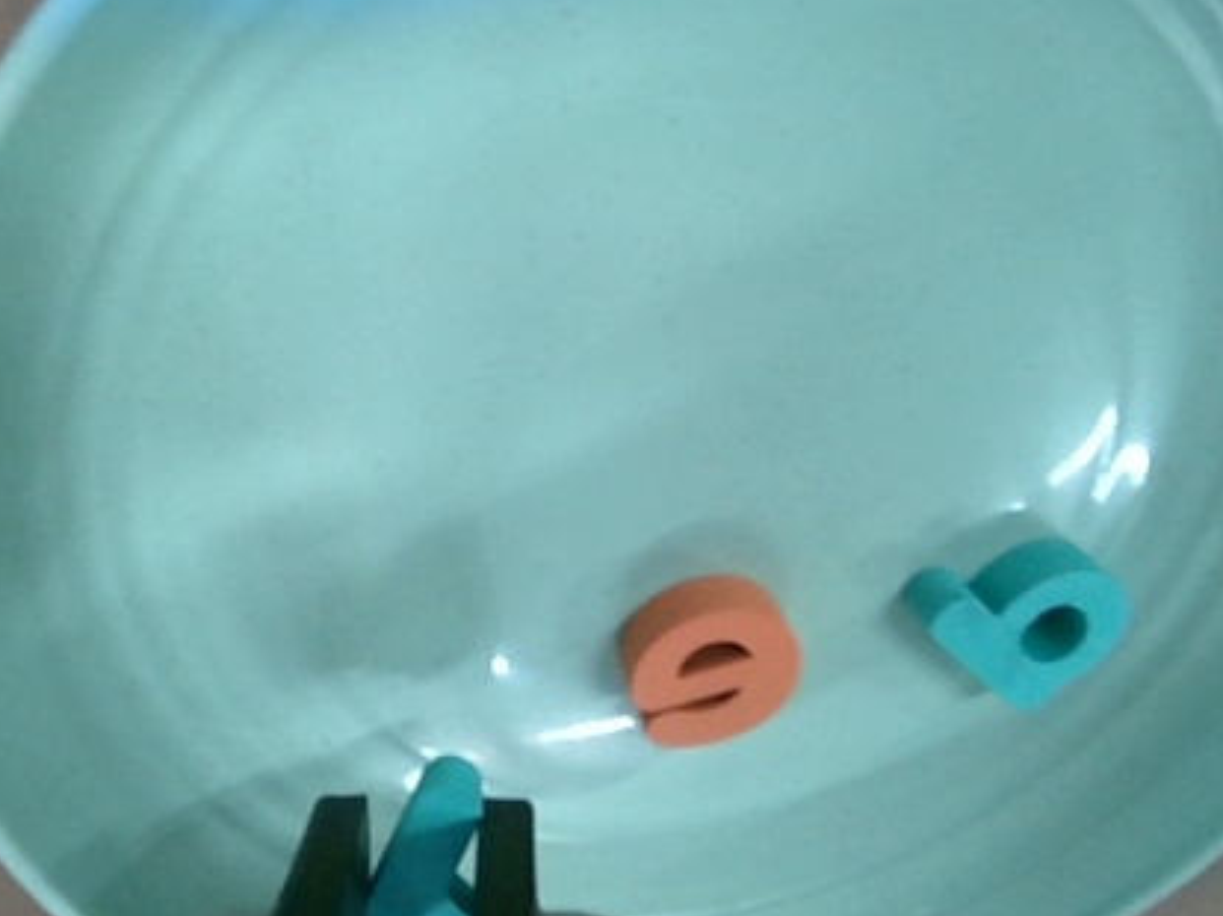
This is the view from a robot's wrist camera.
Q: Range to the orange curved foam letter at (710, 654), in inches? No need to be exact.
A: ~7 inches
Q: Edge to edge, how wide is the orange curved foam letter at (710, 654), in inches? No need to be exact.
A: ~1 inch
